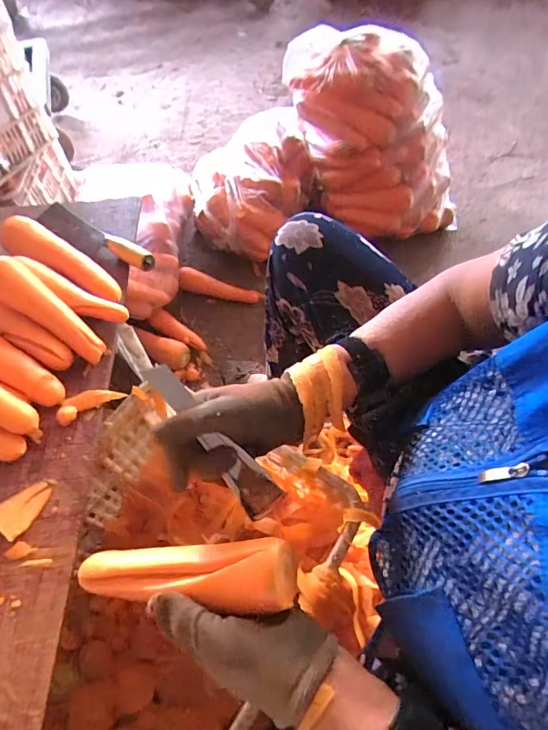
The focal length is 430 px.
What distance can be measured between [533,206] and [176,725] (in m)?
1.362

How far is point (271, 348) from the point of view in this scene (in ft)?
2.275

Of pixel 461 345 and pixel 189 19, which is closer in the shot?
pixel 461 345

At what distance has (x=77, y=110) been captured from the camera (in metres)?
1.544

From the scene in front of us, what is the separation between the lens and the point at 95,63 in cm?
165.7

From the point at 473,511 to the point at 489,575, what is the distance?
0.040 m

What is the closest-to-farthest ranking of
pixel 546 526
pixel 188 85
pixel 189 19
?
pixel 546 526 < pixel 188 85 < pixel 189 19

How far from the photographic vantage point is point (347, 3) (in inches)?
65.78

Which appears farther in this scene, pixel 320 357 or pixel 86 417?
pixel 86 417

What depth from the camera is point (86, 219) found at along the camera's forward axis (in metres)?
0.729

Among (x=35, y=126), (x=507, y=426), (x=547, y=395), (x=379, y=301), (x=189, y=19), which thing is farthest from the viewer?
(x=189, y=19)

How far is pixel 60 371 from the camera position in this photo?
0.553 meters

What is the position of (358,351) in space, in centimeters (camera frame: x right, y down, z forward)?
(8.1, -1.3, 41.0)

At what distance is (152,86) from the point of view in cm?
155.9

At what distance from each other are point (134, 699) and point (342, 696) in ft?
1.632

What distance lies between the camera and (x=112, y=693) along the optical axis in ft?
2.060

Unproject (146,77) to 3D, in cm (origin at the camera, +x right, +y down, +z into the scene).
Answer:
(-47.2, -106.7, 158.5)

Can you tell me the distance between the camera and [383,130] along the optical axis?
900 millimetres

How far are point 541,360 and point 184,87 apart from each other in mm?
1679

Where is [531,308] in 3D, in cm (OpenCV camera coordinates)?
(19.8, -4.3, 32.9)

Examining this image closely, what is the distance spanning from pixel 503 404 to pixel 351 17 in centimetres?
208.3

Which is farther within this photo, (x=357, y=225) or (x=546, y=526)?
(x=357, y=225)

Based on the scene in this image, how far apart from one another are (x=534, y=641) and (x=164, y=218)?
102.0 cm
